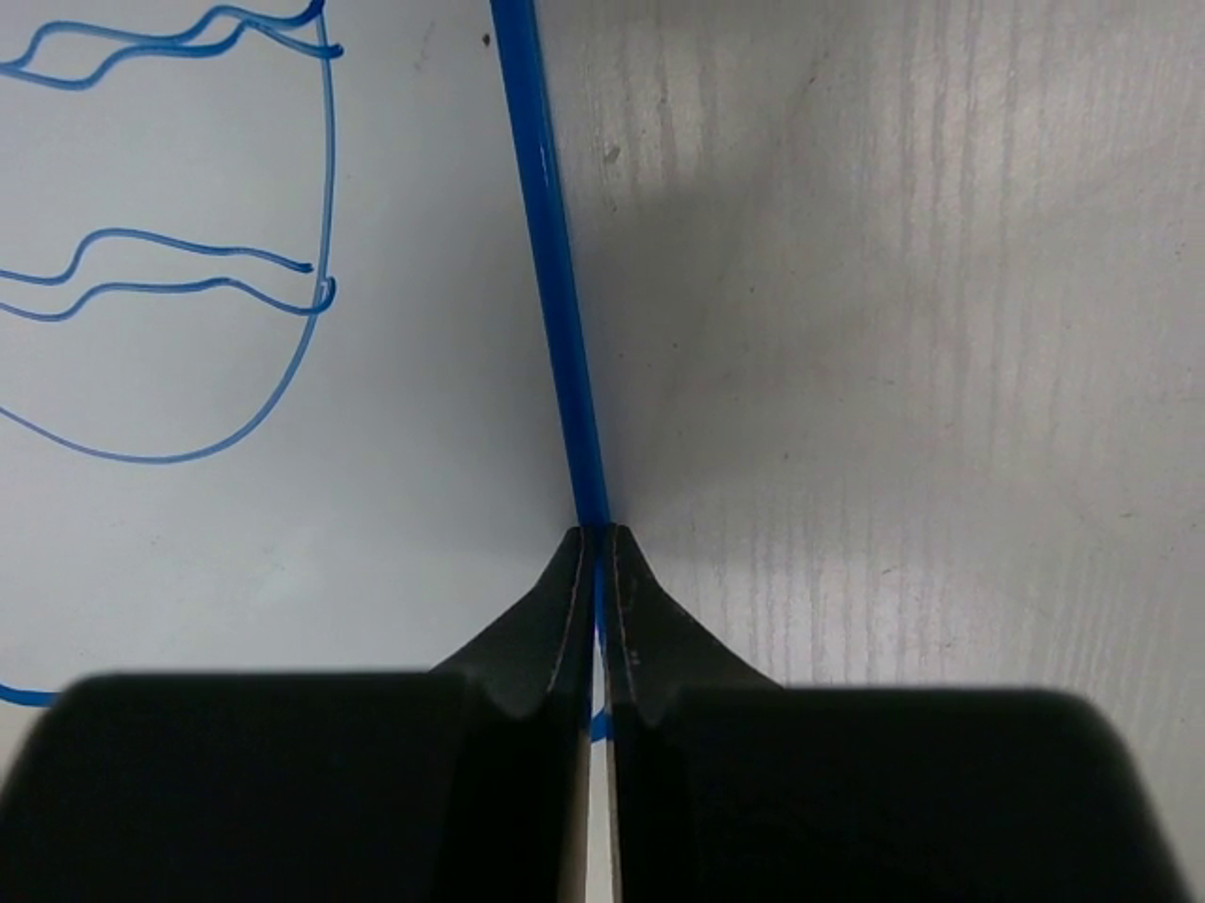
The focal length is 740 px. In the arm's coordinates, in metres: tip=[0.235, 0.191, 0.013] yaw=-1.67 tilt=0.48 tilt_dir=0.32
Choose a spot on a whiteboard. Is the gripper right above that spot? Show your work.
Whiteboard: pixel (257, 475)
Where the gripper would land: (603, 535)
Error right in the picture ~ -0.079 m
Error up in the picture ~ 0.007 m
Picture right, in the arm's axes = (cos(yaw), sin(yaw)) = (cos(-1.67), sin(-1.67)) = (-0.099, -0.995)
Picture up, in the arm's axes = (-sin(yaw), cos(yaw)) = (0.995, -0.099)
Move = error right * picture right + error up * picture up = -0.079 * (-0.099, -0.995) + 0.007 * (0.995, -0.099) = (0.015, 0.078) m
Goal = tip + move = (0.235, 0.191) + (0.015, 0.078) = (0.250, 0.269) m
Distance to move = sqrt(0.015**2 + 0.078**2) = 0.079 m
Lined up (within 0.02 m)? 0.079 >= 0.02, so no
